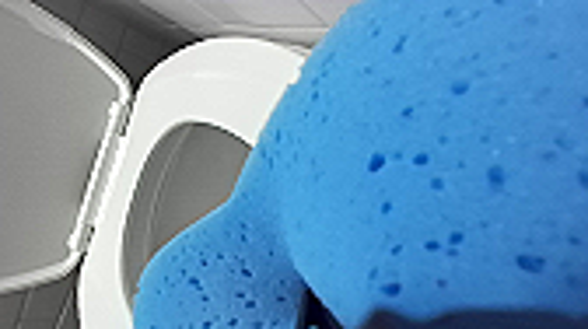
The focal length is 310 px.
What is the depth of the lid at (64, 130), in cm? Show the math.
True span ≈ 31.9 cm
Endpoints: (64, 26), (64, 271)
Apparent span = 271 - 26 = 245 px
Distance from the camera = focal length · true span / apparent span = 310 · 31.9 / 245 = 40.4 cm
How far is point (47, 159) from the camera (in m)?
0.391
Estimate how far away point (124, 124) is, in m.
0.420
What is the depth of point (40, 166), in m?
0.388
